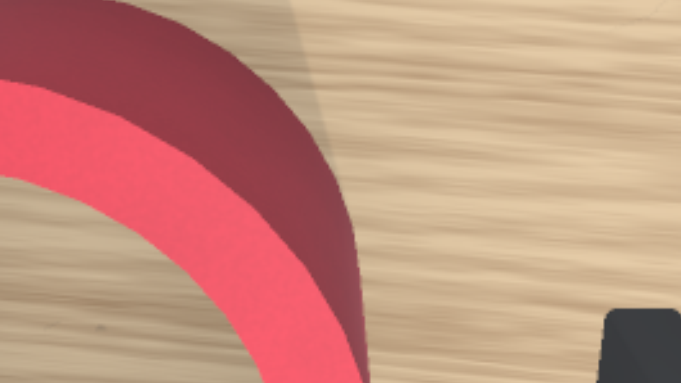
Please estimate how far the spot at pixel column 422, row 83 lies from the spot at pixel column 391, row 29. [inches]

roughly 0.4 in

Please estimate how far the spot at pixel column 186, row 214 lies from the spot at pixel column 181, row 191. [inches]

roughly 0.1 in

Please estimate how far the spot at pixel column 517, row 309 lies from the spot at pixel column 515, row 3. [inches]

roughly 1.9 in

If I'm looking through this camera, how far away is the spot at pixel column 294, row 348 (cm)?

It's 11.1 cm away.

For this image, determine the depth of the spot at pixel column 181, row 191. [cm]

Estimated at 10.4 cm.

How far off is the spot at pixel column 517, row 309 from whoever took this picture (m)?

I'd say 0.164 m.

